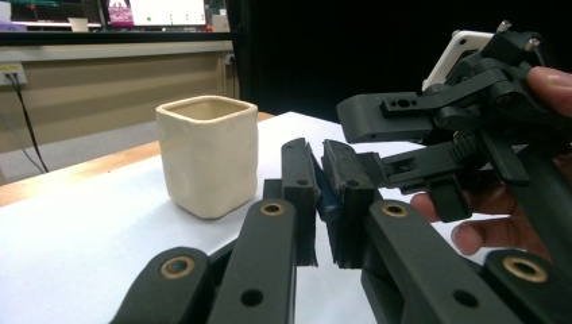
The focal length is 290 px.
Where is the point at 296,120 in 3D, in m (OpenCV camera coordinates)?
(0.021, -0.086, 0.609)

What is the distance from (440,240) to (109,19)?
206.3 cm

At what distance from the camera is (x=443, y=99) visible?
0.137 meters

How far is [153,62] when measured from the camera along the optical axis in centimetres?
155.3

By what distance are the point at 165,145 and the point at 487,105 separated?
262mm

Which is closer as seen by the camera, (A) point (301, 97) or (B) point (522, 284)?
(B) point (522, 284)

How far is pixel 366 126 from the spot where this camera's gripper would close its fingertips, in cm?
4.3

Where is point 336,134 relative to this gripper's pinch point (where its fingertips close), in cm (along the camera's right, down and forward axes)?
(8.4, -5.4, 43.5)

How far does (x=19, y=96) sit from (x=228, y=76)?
1081mm

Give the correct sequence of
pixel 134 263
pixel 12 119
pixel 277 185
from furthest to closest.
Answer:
pixel 12 119, pixel 134 263, pixel 277 185

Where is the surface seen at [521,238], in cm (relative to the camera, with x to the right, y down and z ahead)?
(14.8, 4.8, 18.2)

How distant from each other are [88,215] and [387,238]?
0.333 metres

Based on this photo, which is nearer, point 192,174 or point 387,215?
point 387,215

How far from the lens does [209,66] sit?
183.2cm

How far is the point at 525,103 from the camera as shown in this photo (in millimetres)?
131

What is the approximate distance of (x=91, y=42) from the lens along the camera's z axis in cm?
98.6

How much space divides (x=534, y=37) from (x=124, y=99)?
166.7 centimetres

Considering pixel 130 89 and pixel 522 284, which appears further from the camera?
pixel 130 89

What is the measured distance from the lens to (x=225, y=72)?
1.922 metres

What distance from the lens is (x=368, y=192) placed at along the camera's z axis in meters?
0.080

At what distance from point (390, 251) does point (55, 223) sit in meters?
0.342

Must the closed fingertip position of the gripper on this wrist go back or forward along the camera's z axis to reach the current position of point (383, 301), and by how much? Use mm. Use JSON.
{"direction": "back", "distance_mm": 38}

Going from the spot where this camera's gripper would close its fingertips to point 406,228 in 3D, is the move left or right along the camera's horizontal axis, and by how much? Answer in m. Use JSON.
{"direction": "right", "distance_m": 0.018}

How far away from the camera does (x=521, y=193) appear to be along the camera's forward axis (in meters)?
0.160

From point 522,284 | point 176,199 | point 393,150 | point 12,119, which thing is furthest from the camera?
point 12,119

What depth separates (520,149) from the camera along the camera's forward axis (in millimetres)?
161

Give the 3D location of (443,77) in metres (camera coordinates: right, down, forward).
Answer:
(0.113, -0.061, 0.210)
